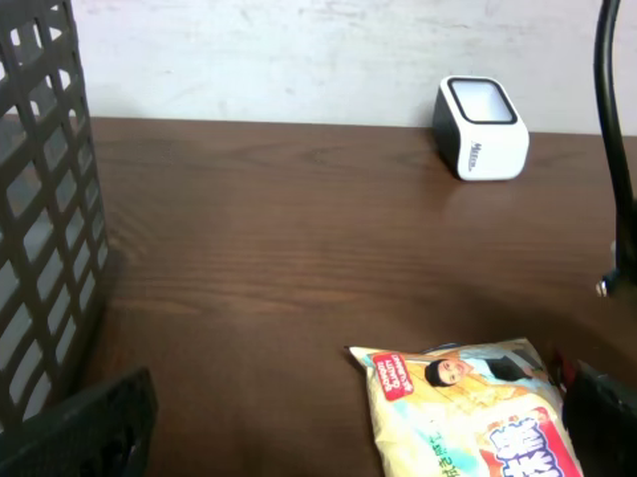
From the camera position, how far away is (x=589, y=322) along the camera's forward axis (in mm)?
327

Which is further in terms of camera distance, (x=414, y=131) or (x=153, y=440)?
(x=414, y=131)

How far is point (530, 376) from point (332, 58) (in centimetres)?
44.6

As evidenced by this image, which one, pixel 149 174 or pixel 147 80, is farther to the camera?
pixel 147 80

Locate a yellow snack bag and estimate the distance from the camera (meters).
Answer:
[474,418], 0.242 meters

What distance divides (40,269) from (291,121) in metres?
0.430

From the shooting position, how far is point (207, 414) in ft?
0.854

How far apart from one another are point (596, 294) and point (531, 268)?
0.057 metres

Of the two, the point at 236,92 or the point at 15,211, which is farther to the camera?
the point at 236,92

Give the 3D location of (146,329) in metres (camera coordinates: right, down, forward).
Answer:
(-0.118, 0.063, 0.310)

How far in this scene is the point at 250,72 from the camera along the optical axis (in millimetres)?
555

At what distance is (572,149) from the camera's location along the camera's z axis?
0.590 m

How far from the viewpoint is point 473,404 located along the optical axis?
24.6 centimetres

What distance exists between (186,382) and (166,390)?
0.012m

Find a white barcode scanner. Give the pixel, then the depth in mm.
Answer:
(481, 126), 465 mm

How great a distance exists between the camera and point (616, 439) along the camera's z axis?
7.2cm

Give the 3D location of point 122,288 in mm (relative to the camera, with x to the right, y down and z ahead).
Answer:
(-147, 38, 340)

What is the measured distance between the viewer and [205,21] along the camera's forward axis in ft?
1.701

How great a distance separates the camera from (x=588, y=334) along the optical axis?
0.317 meters
